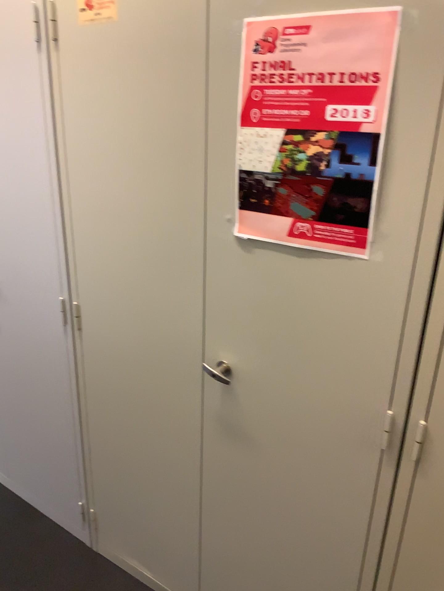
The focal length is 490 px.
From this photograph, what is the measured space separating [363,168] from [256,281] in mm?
341

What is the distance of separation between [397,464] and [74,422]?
1.10 meters

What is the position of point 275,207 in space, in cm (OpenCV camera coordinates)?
(11, -17, 101)

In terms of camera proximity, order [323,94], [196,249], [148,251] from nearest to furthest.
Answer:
[323,94] → [196,249] → [148,251]

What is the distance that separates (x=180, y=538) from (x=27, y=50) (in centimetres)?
147

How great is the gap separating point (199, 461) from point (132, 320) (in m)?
0.44

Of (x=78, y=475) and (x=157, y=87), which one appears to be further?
(x=78, y=475)

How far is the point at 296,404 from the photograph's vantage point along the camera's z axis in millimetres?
1127

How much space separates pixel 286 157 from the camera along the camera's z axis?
38.0 inches

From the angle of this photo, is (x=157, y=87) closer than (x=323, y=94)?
No

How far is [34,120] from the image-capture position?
138 centimetres

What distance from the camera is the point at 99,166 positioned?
127cm

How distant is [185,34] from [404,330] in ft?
2.45

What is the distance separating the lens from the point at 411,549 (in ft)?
3.45

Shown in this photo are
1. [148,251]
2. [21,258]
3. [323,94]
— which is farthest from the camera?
[21,258]

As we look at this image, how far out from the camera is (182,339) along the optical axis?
4.18 ft

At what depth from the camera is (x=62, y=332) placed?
156 centimetres

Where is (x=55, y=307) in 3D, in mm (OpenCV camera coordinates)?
(-523, 57, 1559)

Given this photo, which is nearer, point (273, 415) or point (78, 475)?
point (273, 415)

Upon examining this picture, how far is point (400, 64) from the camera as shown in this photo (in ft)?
2.68

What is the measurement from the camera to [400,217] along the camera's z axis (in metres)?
0.88

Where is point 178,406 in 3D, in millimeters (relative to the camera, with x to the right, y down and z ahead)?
(-118, 324, 1358)

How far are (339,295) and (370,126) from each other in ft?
1.06
